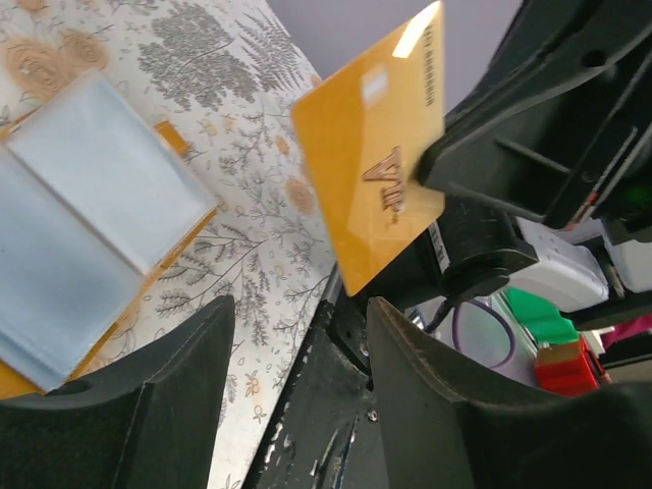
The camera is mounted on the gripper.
Measured from the camera, is the point at 425,140 farther than the point at 318,317? Yes or no?
Answer:
no
closer one? the point at 264,436 / the point at 205,138
Use a full sentence.
Answer:
Looking at the point at 264,436 and the point at 205,138, the camera sits closer to the point at 264,436.
Is the point at 528,395 nearer the camera than the point at 59,107 is? Yes or no?
Answer:
yes
Distance from the point at 318,317 to the point at 98,50? Use a full sentence.
Answer:
The distance separating the point at 98,50 and the point at 318,317 is roughly 24.4 cm.
Give me the direct distance from the point at 528,395 to the point at 59,107. Use a full sentence.
Answer:
The estimated distance from the point at 59,107 to the point at 528,395 is 23.5 cm.
Estimate the real-world distance between the point at 425,140 and the point at 264,436. Use a full sentence.
Answer:
Between the point at 425,140 and the point at 264,436, the distance is 19.8 cm.
Find the distance between the point at 98,50 and the camera. Use a full sentence.
Answer:
Seen from the camera, the point at 98,50 lies at a depth of 28.3 cm.
